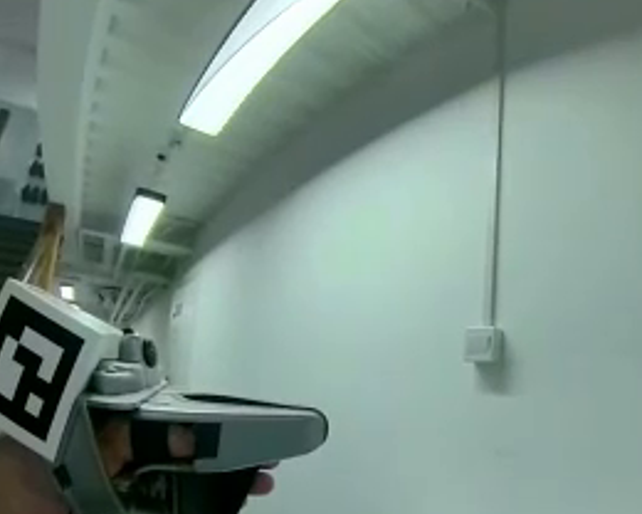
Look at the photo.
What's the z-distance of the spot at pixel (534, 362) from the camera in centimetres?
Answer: About 72 cm
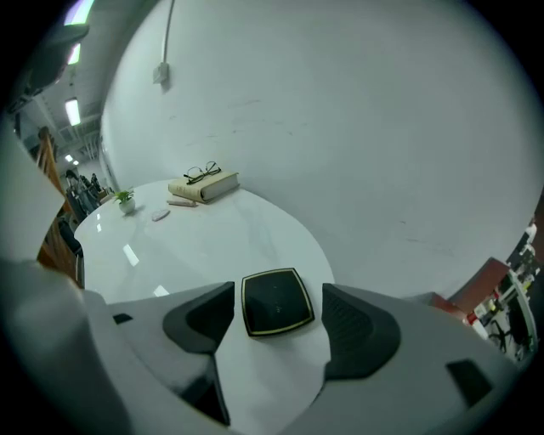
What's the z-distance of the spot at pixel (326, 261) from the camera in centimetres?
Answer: About 18 cm
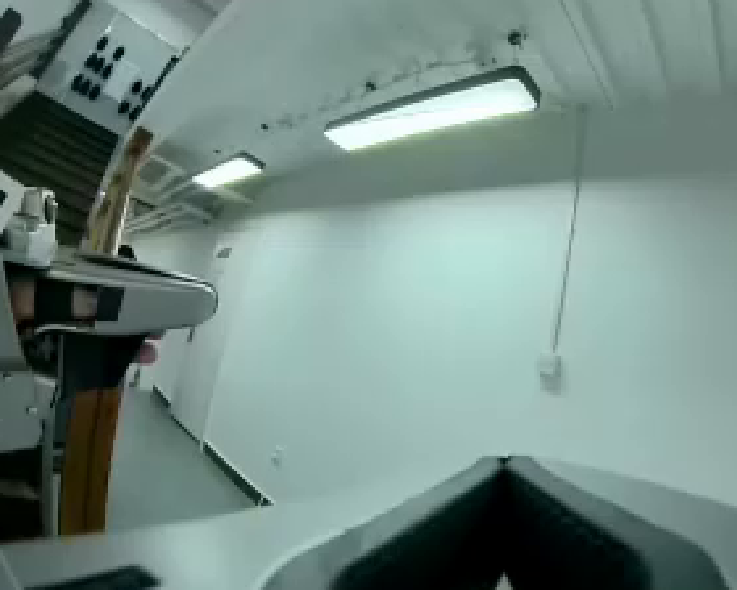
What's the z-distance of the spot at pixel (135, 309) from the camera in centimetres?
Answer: About 23 cm
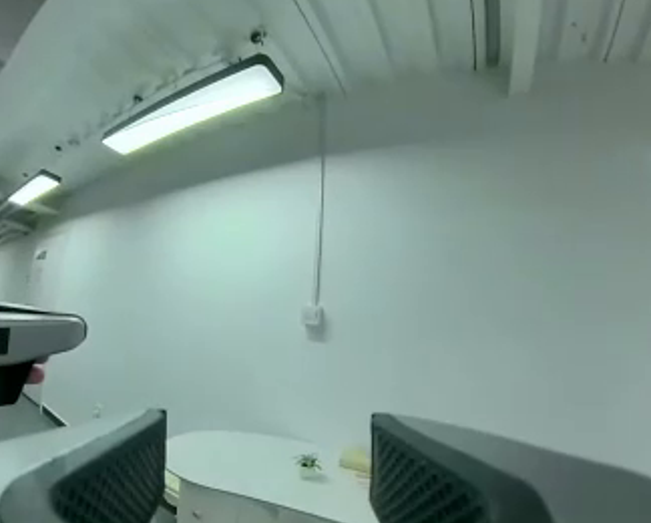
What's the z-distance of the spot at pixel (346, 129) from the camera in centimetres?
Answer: About 151 cm
